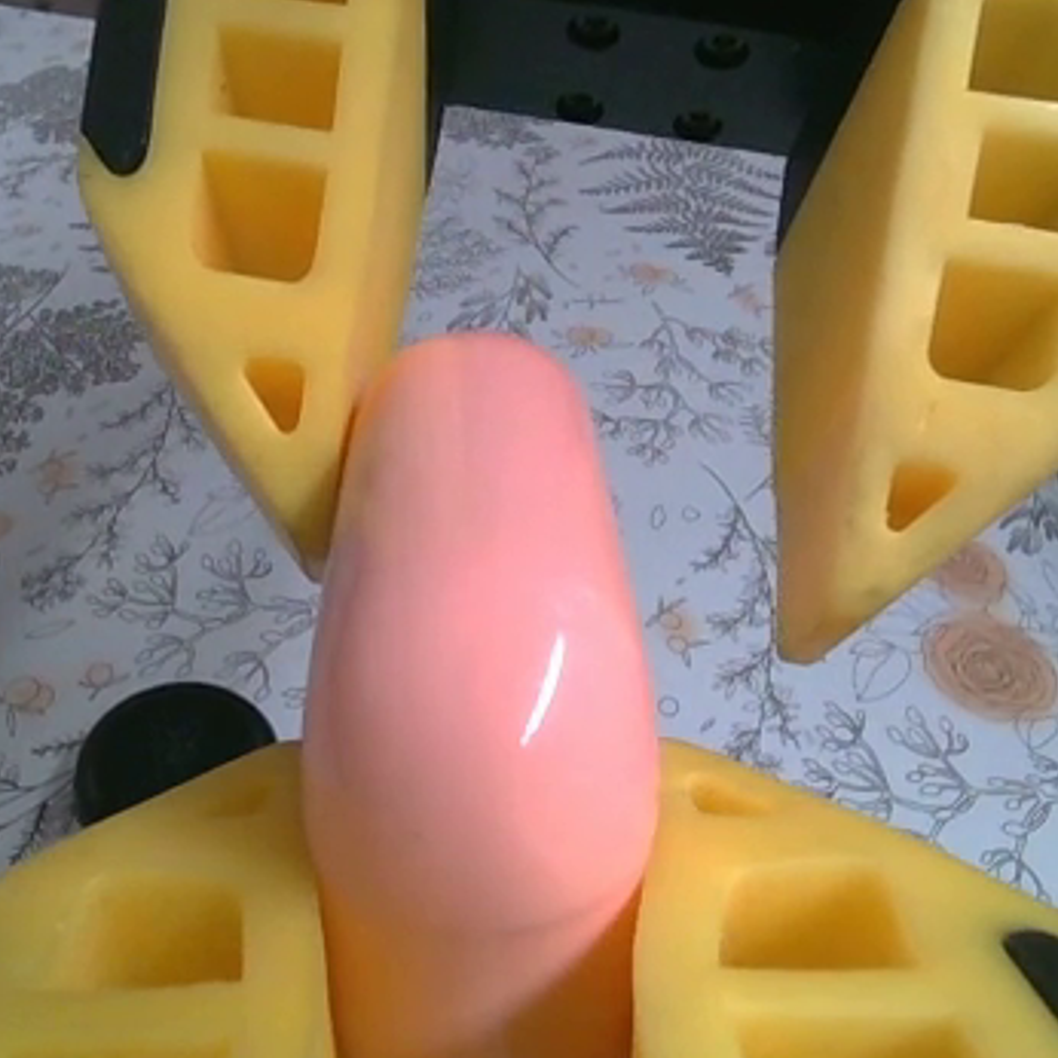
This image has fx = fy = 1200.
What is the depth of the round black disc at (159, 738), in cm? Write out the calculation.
True size ~ 4.3 cm
Edges: (74, 777), (244, 700)
Apparent size = sqrt((244 - 74)**2 + (777 - 700)**2) = 187 px
Depth = focal length * true size / apparent size = 1200 * 4.3 / 187 = 27.6 cm
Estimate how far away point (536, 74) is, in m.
0.15
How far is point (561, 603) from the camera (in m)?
0.07
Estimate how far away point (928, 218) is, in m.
0.10
